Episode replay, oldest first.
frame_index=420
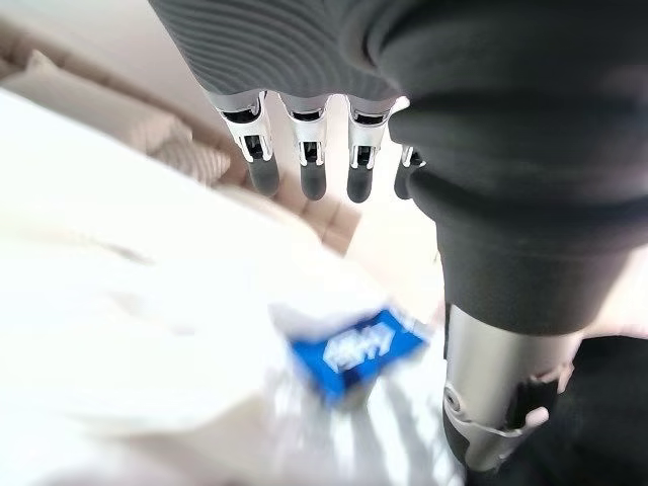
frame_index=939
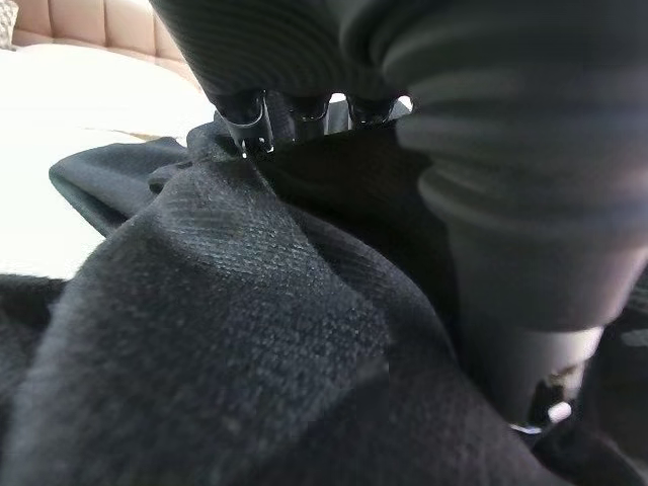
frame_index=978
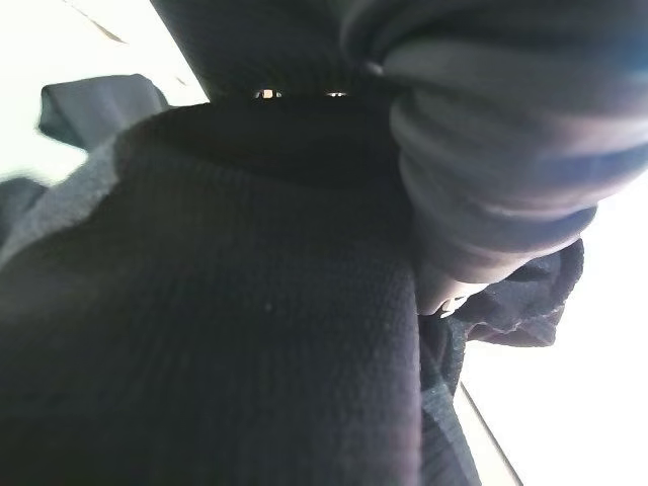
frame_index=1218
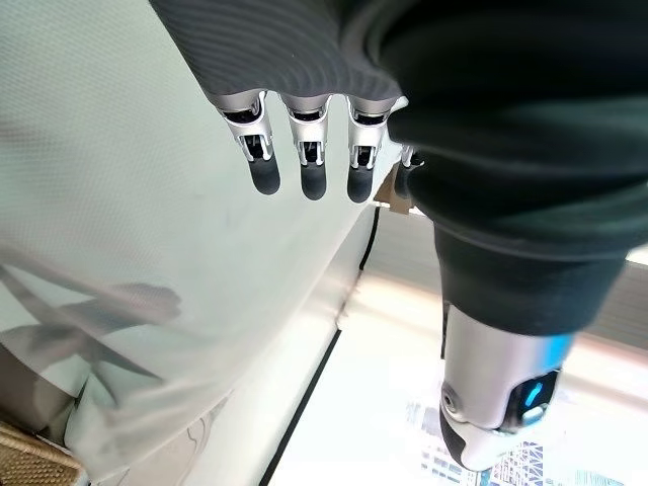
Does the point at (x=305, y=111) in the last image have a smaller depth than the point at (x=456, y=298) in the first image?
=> no
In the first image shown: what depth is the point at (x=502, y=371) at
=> ~2.6 inches
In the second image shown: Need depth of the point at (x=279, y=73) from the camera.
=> ~3.1 inches
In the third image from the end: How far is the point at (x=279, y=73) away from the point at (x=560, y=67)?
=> ~2.4 inches
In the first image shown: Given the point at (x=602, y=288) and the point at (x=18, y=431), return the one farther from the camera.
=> the point at (x=18, y=431)
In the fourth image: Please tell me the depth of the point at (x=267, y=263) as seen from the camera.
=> ~15.0 inches
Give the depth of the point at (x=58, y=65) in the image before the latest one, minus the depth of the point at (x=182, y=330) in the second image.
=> 7.9 inches
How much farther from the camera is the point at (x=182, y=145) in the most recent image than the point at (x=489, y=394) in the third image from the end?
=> 6.6 inches
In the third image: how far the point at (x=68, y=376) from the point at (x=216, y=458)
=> ~1.1 inches
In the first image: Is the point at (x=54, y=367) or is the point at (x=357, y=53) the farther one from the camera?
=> the point at (x=54, y=367)
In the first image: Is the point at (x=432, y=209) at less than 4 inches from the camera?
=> yes
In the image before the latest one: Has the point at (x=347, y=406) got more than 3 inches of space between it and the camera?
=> no
